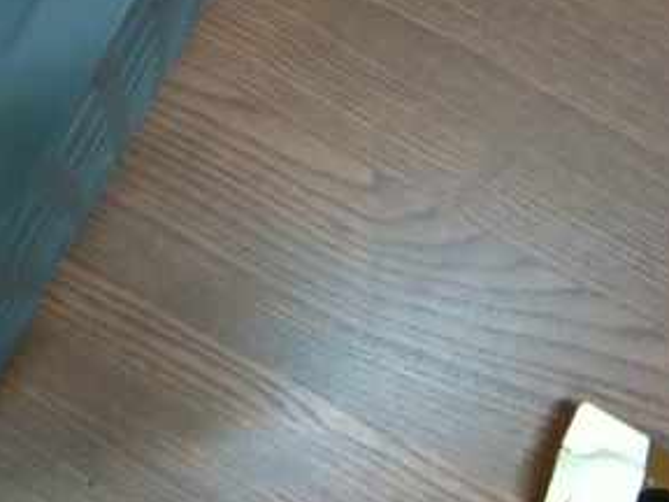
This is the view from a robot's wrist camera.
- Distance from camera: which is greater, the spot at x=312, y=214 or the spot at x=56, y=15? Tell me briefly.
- The spot at x=312, y=214 is more distant.
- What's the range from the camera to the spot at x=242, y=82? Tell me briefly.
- The camera is 41.7 cm from the spot at x=242, y=82.
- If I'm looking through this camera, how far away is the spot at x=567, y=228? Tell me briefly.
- About 43.9 cm from the camera.
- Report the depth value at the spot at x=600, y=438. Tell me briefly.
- Approximately 41.0 cm.
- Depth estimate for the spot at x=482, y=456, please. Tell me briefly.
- The depth is 41.8 cm.
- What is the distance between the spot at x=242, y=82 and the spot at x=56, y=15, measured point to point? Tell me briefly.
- Approximately 24.6 cm.
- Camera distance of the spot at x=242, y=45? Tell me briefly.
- 41.9 cm or so.
